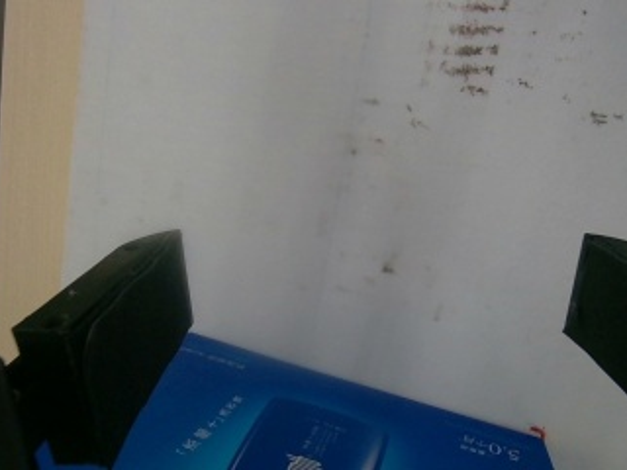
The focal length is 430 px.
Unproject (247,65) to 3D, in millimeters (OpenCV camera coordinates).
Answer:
(-42, -109, 275)

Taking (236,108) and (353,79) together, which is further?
(236,108)

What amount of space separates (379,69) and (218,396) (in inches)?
8.21

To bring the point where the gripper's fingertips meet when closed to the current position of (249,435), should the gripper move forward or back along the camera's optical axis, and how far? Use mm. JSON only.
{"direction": "forward", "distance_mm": 94}

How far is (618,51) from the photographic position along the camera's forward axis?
0.22 metres

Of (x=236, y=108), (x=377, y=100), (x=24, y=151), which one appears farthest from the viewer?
(x=24, y=151)

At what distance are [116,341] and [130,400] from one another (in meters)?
0.01

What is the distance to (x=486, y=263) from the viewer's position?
24.7cm

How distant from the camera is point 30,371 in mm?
63

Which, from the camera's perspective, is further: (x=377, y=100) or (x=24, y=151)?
(x=24, y=151)

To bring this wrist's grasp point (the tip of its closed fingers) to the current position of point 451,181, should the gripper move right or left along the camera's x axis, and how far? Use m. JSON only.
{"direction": "right", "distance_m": 0.066}

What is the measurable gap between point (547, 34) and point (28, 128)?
0.38 meters

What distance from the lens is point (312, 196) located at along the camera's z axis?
0.27 metres

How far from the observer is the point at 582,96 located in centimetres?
22.3

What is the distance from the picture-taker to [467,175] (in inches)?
9.62

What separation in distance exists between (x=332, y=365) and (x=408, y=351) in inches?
2.03

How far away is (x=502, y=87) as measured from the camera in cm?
23.4

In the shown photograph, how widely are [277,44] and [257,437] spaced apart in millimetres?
226

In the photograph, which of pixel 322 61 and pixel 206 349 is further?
pixel 206 349

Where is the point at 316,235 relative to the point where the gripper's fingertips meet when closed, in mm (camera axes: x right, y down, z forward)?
(-13, -7, 161)

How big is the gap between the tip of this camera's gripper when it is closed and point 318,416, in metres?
0.15

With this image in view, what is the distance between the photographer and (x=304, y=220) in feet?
0.90

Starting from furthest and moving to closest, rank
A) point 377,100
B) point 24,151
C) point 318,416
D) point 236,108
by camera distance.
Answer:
point 24,151 > point 236,108 > point 377,100 > point 318,416

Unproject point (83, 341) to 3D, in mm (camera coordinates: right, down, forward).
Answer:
(-33, 16, 63)

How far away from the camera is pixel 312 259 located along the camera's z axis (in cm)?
27.7

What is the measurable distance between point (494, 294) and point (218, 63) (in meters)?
0.23

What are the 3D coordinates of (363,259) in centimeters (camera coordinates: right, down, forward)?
(3.2, 1.5, 26.7)
